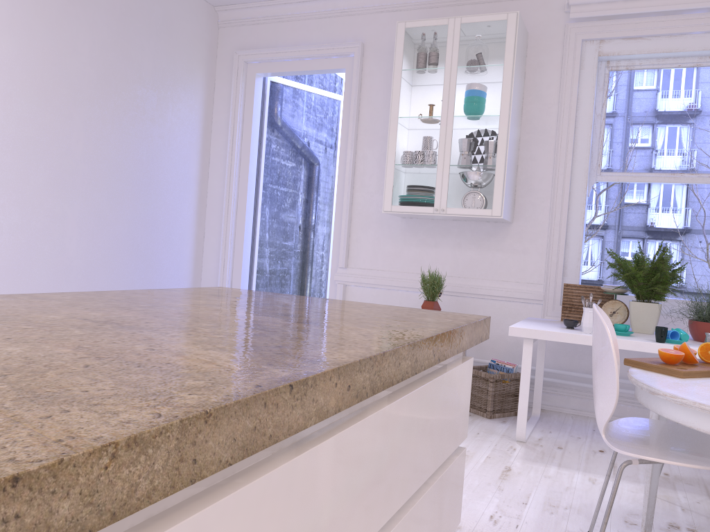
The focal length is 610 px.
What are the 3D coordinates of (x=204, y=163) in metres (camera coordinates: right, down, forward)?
(-1.28, -0.87, 5.23)

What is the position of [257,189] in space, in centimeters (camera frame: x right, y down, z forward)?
(-85, -67, 535)

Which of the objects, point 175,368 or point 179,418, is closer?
point 179,418

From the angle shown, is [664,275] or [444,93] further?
[444,93]

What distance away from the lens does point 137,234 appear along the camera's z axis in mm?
4580

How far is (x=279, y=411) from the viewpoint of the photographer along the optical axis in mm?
475

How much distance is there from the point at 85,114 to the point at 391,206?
212 cm

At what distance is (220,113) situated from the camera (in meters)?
5.25

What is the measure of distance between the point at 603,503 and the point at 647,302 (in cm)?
142

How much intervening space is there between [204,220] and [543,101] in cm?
290

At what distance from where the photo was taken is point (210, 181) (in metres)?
5.28

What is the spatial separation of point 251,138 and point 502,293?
8.06 ft

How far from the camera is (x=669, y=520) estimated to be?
239cm

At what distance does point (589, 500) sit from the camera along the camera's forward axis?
254 cm

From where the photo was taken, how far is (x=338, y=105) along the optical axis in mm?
5890

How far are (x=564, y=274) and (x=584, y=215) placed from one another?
16.4 inches

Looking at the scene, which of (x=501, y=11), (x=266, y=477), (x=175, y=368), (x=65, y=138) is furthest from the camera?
(x=501, y=11)

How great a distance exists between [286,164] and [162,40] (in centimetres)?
146

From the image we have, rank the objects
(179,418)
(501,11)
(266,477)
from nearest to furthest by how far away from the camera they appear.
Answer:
1. (179,418)
2. (266,477)
3. (501,11)

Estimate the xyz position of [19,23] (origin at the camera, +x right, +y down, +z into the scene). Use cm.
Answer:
(-195, -142, 358)

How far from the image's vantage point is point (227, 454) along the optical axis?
42 centimetres

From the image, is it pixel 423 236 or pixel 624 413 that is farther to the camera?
pixel 423 236

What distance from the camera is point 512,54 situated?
153 inches
